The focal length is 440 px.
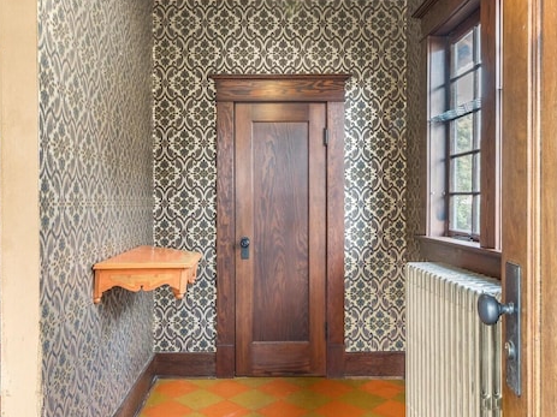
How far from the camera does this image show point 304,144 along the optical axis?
3400 millimetres

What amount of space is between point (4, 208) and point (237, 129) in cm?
208

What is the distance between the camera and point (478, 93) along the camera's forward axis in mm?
2571

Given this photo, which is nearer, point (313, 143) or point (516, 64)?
point (516, 64)

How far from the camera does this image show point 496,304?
0.88m

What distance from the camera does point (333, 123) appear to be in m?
3.39

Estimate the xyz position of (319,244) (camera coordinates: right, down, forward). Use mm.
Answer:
(312, 278, 3407)

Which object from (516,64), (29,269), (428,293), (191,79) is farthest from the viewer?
(191,79)

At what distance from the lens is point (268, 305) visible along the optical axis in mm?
3410

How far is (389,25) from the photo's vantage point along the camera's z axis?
3439 millimetres

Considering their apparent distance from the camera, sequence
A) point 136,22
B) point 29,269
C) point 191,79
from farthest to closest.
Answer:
point 191,79, point 136,22, point 29,269

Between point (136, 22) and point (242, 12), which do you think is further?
point (242, 12)

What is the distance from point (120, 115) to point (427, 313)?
1998 mm

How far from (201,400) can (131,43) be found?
239 centimetres

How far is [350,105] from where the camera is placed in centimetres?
342

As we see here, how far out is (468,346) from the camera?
184cm

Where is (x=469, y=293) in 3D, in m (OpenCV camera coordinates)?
(0.78, 0.35, 1.83)

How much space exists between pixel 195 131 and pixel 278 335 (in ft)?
5.62

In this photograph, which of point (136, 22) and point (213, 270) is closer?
point (136, 22)

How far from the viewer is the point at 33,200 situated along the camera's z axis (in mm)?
1487

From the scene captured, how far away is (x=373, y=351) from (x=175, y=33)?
9.57 ft

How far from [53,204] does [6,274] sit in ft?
0.96

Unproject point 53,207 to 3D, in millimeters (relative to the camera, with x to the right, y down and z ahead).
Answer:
(-847, -5, 1607)
